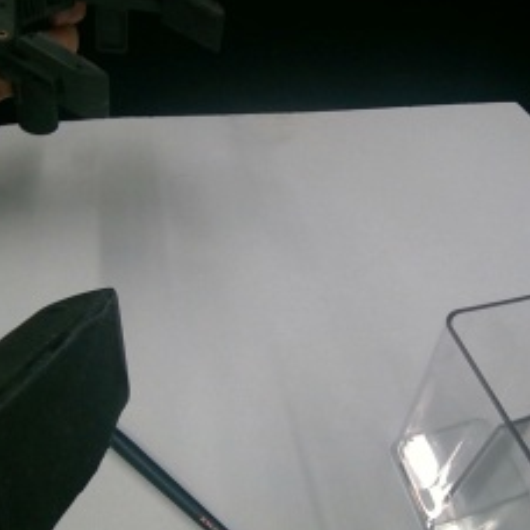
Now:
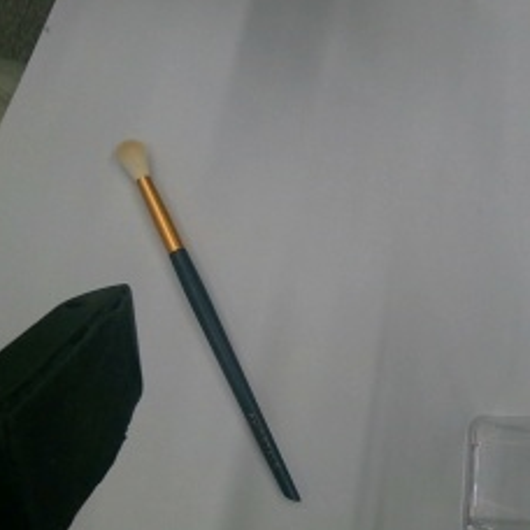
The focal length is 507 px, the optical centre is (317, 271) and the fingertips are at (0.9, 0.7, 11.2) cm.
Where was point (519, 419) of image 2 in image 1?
[430, 428]
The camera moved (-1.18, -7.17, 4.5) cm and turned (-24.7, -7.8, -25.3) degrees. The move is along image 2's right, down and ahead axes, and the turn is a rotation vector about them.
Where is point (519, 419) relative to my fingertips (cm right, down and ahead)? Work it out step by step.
Same point in image 1: (430, 428)
Lens distortion: small
With the camera's turn undone = (430, 428) rotated by (24.7, 7.8, 25.3) degrees = (465, 260)
Parallax in y = 260 - 419 = -159 px
Pixels from centre = 260 - 271 = -11 px
Depth = (focal length * move down - pixels from centre * move ahead) / parallax = (507 * (-7.17) - (-11) * 4.5) / (-159) = (-3635.19 - (-49.5)) / (-159) = -3585.69 / (-159) = 22.6 cm
Right of the camera = (x - centre x) * depth / focal length = (519 - 317) * 22.6 / 507 = 9.0 cm
Down from the camera = (y - centre y) * depth / focal length = (419 - 271) * 22.6 / 507 = 6.6 cm
From the fingertips = (right, down, depth) - fingertips = (9.0, 6.6, 22.6) - (0.9, 0.7, 11.2) = (8.1, 5.9, 11.4) cm
Between the fingers? no
